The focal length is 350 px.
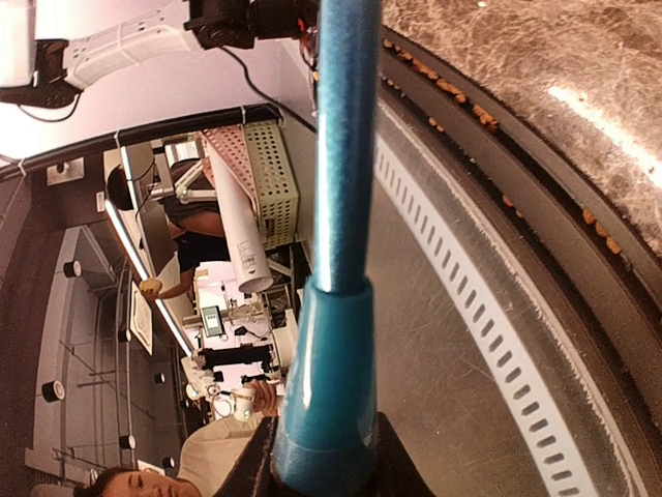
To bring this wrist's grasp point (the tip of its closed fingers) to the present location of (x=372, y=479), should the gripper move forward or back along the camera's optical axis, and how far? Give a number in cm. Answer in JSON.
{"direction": "back", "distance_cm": 3.2}

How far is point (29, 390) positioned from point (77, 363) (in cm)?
94.3

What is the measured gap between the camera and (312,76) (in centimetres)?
43.2

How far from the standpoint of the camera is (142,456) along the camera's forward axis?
346.9 cm

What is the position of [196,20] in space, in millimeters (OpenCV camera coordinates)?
(-150, -272, 344)

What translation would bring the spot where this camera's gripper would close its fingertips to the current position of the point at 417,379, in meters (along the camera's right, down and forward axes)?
(0.086, 0.065, 0.203)

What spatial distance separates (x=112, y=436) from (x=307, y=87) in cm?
432.5

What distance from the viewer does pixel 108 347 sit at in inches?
146.06

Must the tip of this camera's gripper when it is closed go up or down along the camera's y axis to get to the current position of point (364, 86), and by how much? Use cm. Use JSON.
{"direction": "up", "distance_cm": 7.3}

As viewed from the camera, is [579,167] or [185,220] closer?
[579,167]

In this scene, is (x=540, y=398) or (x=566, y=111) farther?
(x=540, y=398)

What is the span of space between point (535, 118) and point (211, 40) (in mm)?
382

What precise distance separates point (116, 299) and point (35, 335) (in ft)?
5.490

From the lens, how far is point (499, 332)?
0.588 ft

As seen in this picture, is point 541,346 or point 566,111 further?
point 541,346

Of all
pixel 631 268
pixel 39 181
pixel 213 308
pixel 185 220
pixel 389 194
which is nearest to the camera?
pixel 631 268

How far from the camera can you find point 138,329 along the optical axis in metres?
4.370

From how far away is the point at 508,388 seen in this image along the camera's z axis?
174 mm

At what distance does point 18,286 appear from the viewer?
243.5cm

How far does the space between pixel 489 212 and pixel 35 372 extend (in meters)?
3.599

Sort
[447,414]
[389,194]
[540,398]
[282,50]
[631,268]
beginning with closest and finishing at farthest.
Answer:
[631,268] → [540,398] → [447,414] → [389,194] → [282,50]

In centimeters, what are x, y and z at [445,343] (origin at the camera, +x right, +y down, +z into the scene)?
(9.0, 6.8, 24.1)

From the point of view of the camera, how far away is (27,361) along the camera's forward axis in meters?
2.273

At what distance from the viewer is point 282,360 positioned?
2.944 feet

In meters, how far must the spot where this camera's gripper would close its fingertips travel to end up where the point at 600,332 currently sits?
0.118

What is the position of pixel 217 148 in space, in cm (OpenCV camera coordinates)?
(-21.4, -20.7, 69.2)

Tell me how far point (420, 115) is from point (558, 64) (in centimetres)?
12.3
